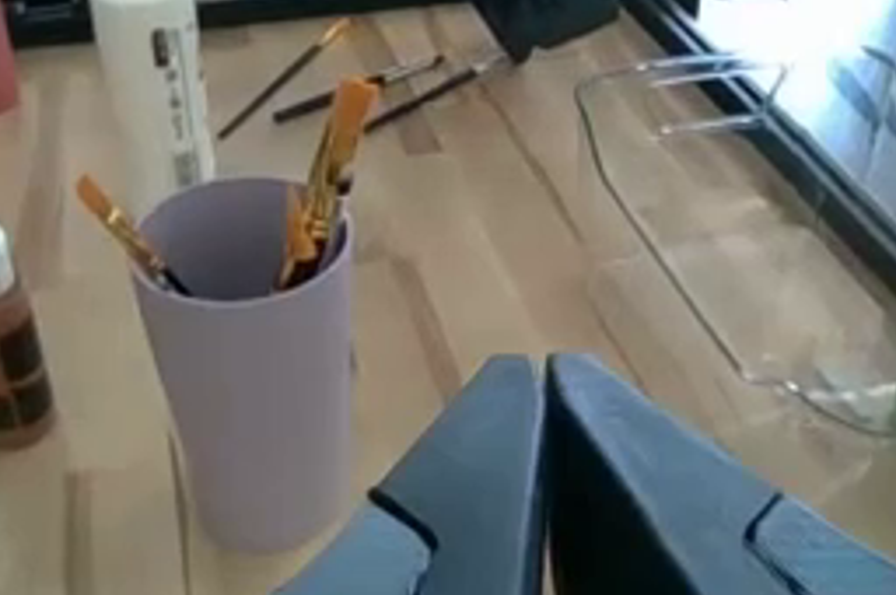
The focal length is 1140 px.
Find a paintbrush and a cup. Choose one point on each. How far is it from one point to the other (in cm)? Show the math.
Paintbrush: at (131, 246), depth ≈ 37.2 cm
Cup: at (246, 344), depth ≈ 37.5 cm
Difference in the image plane ≈ 5.0 cm
Depth difference = 37.5 - 37.2 = 0.3 cm
Straight-line distance = sqrt(difference in the image plane^2 + depth difference^2) = sqrt(5.0^2 + 0.3^2) = 5.0 cm
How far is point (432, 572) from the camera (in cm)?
6.5
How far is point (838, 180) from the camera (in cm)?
63.0
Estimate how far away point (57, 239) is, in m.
0.602
